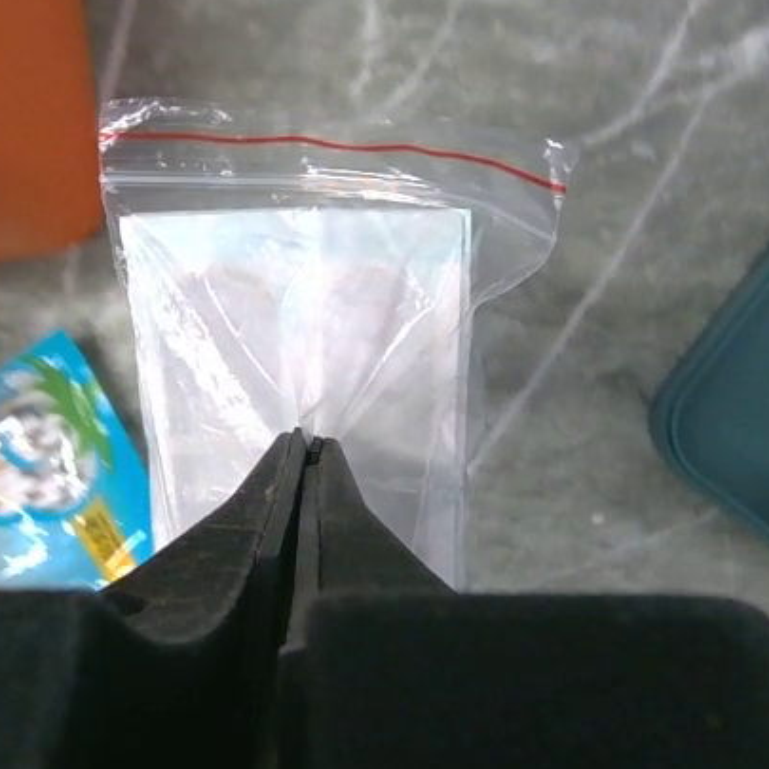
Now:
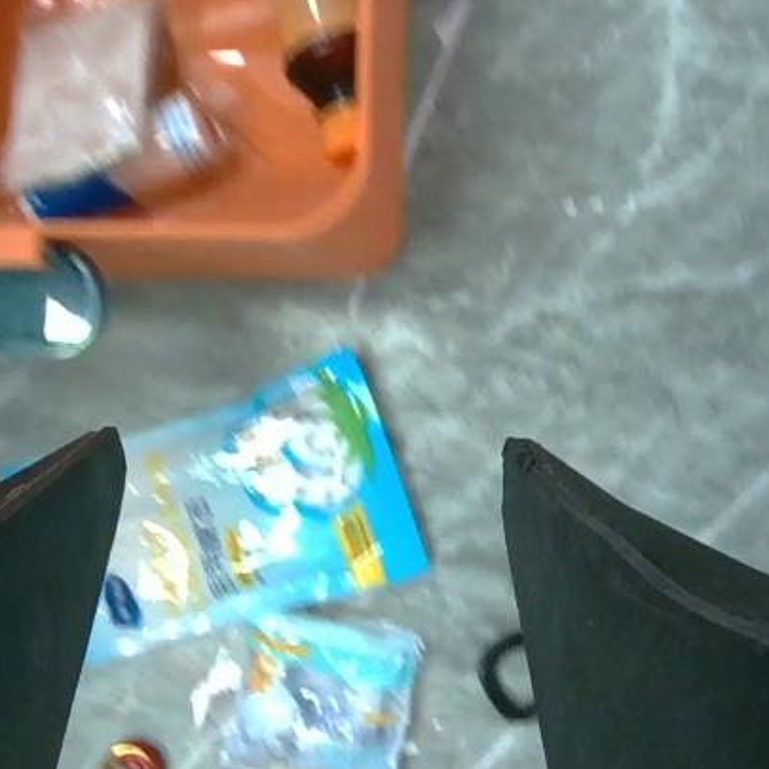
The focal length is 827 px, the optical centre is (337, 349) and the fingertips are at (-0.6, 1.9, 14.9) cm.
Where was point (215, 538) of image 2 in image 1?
out of view
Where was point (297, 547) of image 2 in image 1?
[38, 558]
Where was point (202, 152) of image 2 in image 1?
out of view
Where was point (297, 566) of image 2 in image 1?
[41, 578]
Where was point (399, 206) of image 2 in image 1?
[92, 163]
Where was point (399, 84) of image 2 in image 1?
[73, 31]
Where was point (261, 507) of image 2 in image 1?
out of view
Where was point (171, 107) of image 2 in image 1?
out of view
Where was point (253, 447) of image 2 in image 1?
out of view
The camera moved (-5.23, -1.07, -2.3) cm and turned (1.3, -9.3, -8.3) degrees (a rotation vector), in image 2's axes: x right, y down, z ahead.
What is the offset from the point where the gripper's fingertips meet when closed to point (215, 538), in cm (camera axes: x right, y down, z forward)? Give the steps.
In image 1: out of view, so can't triangulate
Depth by eye: about 33.7 cm
Right of the camera = (x - centre x) * depth / focal length = (215 - 337) * 33.7 / 827 = -5.0 cm
Down from the camera = (y - centre y) * depth / focal length = (538 - 349) * 33.7 / 827 = 7.7 cm
From the fingertips = (right, down, depth) - fingertips = (-5.0, 7.7, 33.7) - (-0.6, 1.9, 14.9) = (-4.4, 5.8, 18.8) cm
Between the fingers? no
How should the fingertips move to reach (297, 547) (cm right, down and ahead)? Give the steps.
In image 1: (38, 558)
Lens distortion: small
With the camera's turn undone = (38, 558) rotated by (-1.3, 9.3, 8.3) degrees = (154, 534)
Disparity in x = 154 - 297 = -143 px
Pixels from centre = 154 - 337 = -183 px
Depth = (focal length * move right - pixels from centre * move ahead) / disparity = (827 * (-5.23) - (-183) * (-2.3)) / (-143) = (-4325.21 - 420.9) / (-143) = -4746.11 / (-143) = 33.2 cm
Right of the camera = (x - centre x) * depth / focal length = (297 - 337) * 33.2 / 827 = -1.6 cm
Down from the camera = (y - centre y) * depth / focal length = (547 - 349) * 33.2 / 827 = 7.9 cm
From the fingertips = (right, down, depth) - fingertips = (-1.6, 7.9, 33.2) - (-0.6, 1.9, 14.9) = (-1.0, 6.0, 18.3) cm
Between the fingers? no
